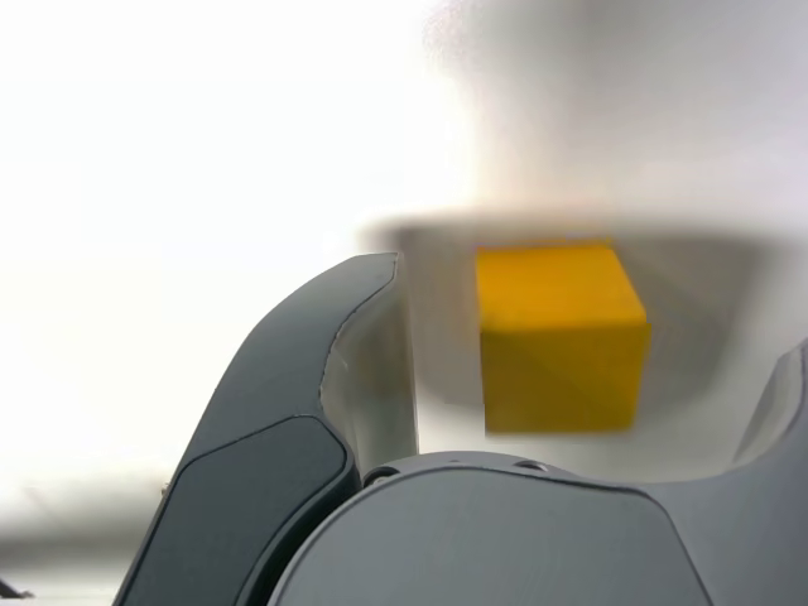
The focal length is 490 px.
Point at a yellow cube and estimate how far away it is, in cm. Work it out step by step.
Location: (564, 331)
Edges: (481, 342), (649, 334)
Apparent span = √((649 - 481)² + (342 - 334)²) = 168 px
Physical span ≈ 3.8 cm
Depth = focal length × physical span / apparent span = 490 × 3.8 / 168 = 11.1 cm
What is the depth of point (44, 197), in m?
0.158
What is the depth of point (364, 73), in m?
0.126
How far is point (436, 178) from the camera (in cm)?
14.0
